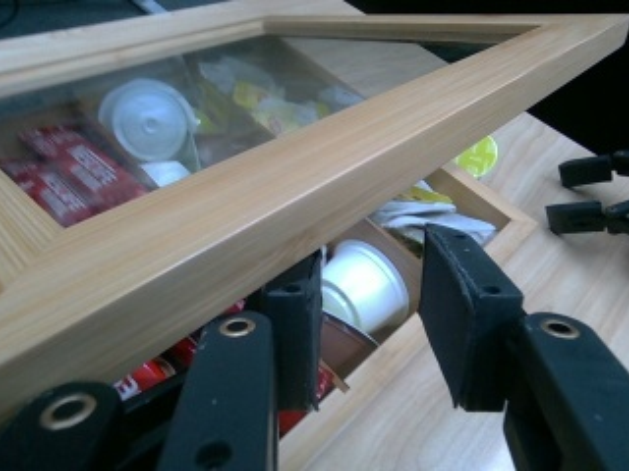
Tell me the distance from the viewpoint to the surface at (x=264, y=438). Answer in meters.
0.05 meters.

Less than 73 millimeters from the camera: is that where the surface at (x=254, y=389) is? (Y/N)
Y.

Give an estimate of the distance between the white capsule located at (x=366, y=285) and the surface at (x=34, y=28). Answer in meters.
1.82 meters.

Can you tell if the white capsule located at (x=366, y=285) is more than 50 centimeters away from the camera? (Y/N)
N.

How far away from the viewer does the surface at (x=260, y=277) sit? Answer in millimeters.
83 millimeters.

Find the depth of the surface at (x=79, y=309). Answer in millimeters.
65 millimeters.

